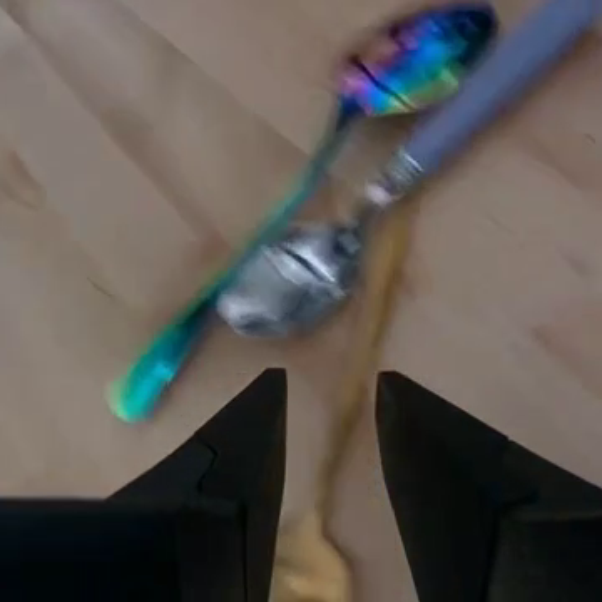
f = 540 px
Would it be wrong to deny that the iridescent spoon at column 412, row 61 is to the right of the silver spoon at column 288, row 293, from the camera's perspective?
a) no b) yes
b) yes
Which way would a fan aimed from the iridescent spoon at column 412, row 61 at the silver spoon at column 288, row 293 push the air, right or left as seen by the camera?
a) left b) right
a) left
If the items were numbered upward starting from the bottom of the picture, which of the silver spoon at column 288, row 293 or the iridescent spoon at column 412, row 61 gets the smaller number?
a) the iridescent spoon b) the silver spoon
b) the silver spoon
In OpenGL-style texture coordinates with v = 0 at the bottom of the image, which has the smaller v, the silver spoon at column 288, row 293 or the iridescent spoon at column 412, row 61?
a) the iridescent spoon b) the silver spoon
b) the silver spoon
